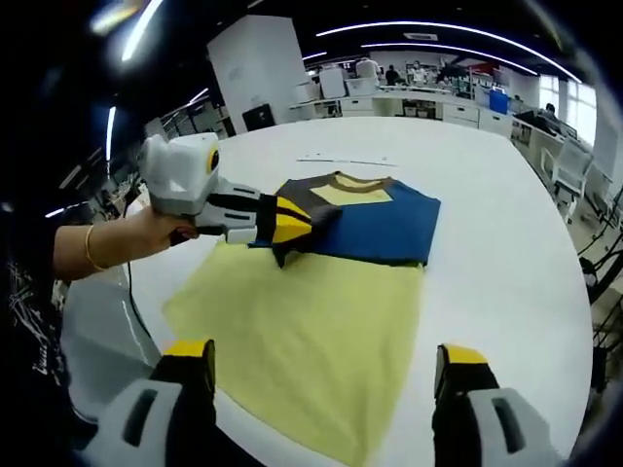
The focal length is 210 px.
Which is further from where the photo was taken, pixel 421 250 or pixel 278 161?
pixel 278 161

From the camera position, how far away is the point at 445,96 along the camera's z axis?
1.682 meters

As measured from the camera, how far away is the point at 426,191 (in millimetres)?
345

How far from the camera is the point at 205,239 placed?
386 millimetres

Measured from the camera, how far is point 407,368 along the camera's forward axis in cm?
16.0

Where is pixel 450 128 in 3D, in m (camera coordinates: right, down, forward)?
(0.540, -0.504, 0.623)

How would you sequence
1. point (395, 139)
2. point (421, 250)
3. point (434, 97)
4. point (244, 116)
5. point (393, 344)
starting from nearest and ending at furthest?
point (393, 344), point (421, 250), point (395, 139), point (434, 97), point (244, 116)

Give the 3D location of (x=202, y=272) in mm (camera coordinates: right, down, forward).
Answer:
(-206, 41, 316)

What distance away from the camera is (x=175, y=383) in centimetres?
5.3

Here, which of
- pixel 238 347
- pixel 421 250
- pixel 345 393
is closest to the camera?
pixel 345 393

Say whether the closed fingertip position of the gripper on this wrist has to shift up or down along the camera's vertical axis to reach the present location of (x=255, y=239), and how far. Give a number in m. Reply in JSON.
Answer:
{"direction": "up", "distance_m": 0.065}

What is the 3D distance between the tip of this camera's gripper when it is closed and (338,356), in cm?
7.9

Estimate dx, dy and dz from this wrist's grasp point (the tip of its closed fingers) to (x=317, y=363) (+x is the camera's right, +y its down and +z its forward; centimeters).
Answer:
(-1.4, 6.0, 5.7)

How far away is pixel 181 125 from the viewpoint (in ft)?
13.951

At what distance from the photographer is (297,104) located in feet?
7.199

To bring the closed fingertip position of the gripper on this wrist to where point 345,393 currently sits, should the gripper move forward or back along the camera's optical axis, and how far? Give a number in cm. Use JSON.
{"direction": "forward", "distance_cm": 3.0}

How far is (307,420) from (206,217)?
218mm

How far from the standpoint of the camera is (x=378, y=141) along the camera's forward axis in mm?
579

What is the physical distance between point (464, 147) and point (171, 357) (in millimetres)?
769

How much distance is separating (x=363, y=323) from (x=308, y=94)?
8.940 ft

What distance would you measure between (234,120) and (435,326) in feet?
11.737

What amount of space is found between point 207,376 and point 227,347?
0.554 ft

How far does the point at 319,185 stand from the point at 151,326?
0.436 meters

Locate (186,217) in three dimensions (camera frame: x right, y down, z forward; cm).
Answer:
(-13.3, -3.2, 17.1)

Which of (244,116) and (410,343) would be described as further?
(244,116)

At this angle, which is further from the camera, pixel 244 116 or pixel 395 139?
pixel 244 116

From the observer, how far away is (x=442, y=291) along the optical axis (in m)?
0.207
